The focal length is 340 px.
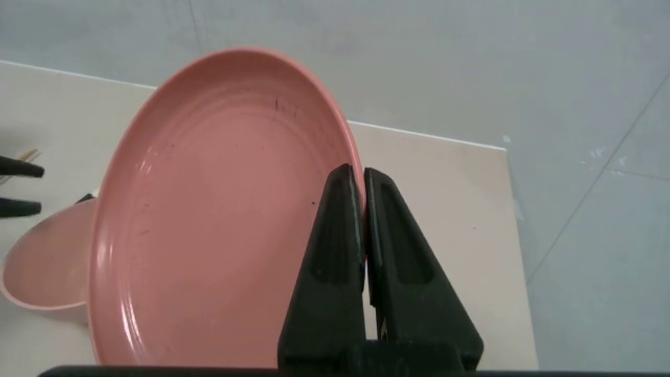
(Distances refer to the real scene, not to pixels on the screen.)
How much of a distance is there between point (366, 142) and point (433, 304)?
1.900 ft

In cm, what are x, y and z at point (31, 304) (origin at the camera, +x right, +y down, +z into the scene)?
(-28.7, 11.3, 32.2)

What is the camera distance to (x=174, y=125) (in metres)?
0.191

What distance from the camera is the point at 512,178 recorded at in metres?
0.654

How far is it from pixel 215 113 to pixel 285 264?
0.301 ft

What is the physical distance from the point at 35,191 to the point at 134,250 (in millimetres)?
493

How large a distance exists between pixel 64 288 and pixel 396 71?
552mm

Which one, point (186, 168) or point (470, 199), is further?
point (470, 199)

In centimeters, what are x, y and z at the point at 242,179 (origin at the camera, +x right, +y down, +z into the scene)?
(-4.6, -0.3, 17.2)

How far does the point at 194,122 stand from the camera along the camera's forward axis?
0.189 m

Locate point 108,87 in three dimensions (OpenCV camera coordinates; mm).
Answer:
(-516, -227, 778)

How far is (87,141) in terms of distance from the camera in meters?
0.655

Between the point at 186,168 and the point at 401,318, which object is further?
the point at 186,168

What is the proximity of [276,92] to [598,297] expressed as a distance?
3.025 feet

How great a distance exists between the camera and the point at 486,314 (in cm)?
40.4

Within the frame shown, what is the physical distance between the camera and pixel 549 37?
49.6 centimetres

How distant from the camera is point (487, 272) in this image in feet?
1.492

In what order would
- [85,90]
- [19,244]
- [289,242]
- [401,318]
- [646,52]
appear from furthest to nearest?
1. [85,90]
2. [646,52]
3. [19,244]
4. [289,242]
5. [401,318]

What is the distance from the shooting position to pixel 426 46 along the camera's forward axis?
0.552 m

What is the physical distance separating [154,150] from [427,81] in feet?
1.635

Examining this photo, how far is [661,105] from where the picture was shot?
0.509m

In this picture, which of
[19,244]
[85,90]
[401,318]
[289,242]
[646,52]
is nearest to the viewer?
[401,318]
